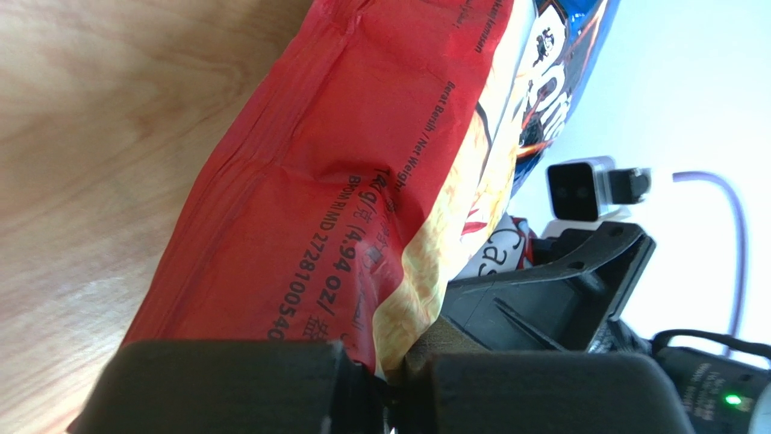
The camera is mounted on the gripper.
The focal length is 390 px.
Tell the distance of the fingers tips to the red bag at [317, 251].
8.0 centimeters
